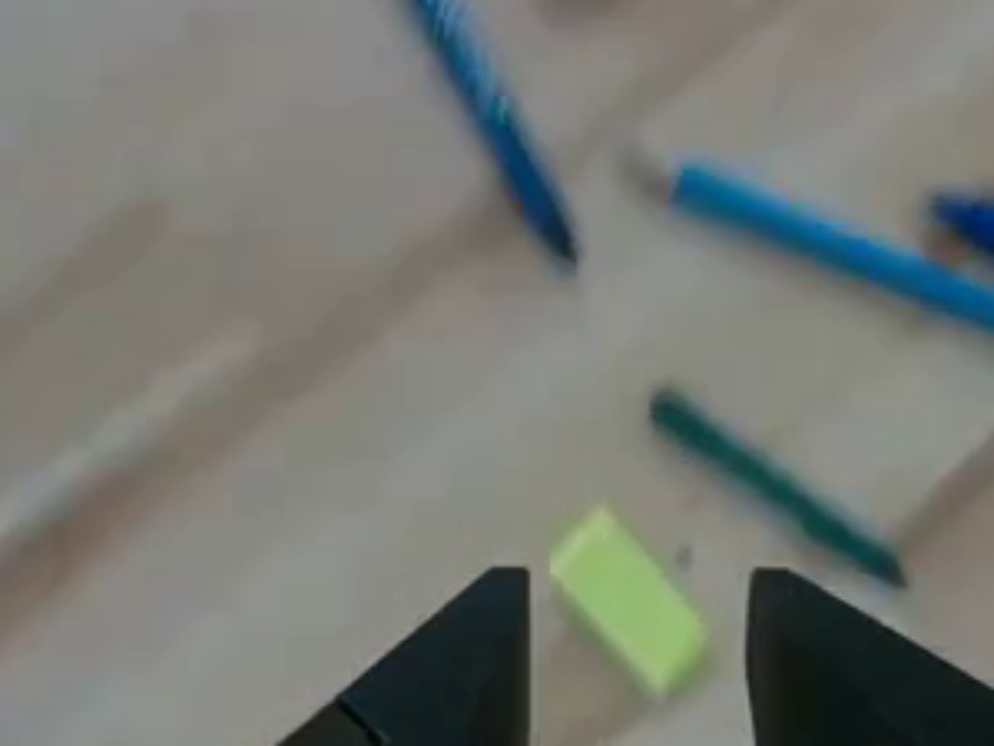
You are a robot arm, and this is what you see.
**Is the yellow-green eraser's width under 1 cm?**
No.

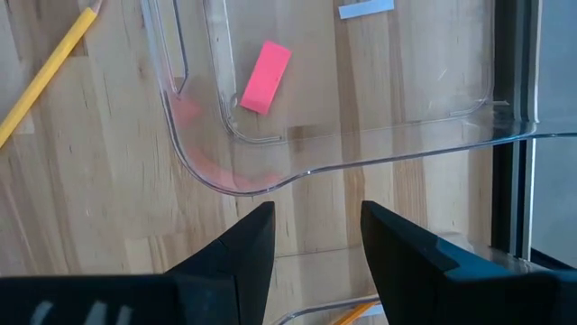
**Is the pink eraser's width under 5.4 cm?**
Yes.

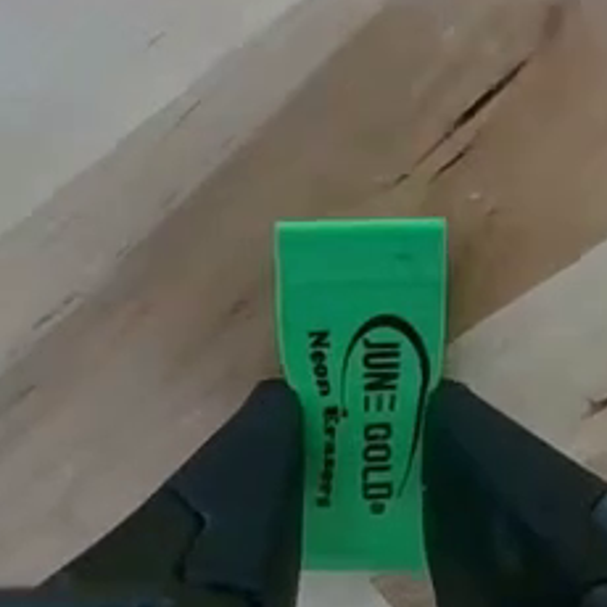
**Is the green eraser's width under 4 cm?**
Yes.

